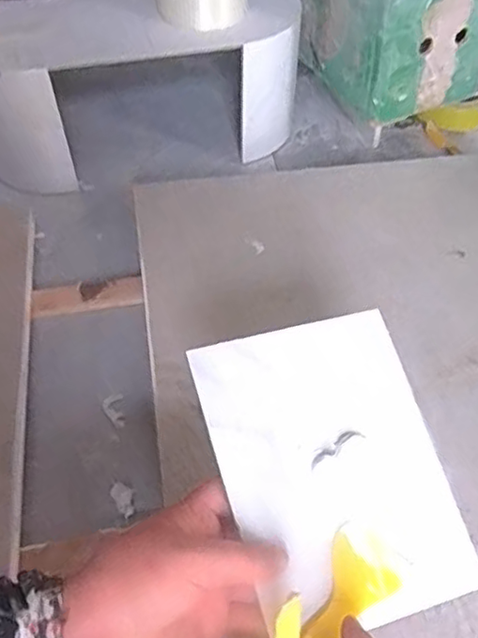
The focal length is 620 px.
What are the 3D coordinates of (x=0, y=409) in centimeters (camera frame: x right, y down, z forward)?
(-20.2, 7.8, 53.5)

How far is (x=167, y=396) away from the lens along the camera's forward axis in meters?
0.548

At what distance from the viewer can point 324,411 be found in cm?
38.5

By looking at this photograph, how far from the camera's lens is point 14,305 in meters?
0.602

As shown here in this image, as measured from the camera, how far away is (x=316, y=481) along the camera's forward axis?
36.4 cm

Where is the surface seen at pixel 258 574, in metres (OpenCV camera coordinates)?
(0.011, 0.140, 0.327)

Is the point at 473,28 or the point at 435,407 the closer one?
the point at 435,407

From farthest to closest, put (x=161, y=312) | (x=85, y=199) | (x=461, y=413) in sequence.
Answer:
1. (x=85, y=199)
2. (x=161, y=312)
3. (x=461, y=413)

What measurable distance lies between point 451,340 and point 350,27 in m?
0.391

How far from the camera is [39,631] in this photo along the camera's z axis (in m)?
0.284

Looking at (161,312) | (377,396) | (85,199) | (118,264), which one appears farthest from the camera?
(85,199)

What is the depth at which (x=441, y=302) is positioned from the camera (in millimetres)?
608

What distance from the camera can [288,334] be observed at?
40.7cm

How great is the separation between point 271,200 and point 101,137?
281 millimetres

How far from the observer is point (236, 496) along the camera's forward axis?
0.358 meters

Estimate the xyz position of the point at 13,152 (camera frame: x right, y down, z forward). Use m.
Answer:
(-0.256, -0.187, 0.749)

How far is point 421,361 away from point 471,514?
0.152 metres

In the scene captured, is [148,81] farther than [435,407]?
Yes

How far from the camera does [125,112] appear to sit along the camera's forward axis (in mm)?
890

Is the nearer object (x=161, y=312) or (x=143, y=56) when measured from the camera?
(x=161, y=312)

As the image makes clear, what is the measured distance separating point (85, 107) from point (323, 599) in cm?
74.7

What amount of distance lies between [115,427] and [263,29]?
479 millimetres

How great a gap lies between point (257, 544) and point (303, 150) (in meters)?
0.626
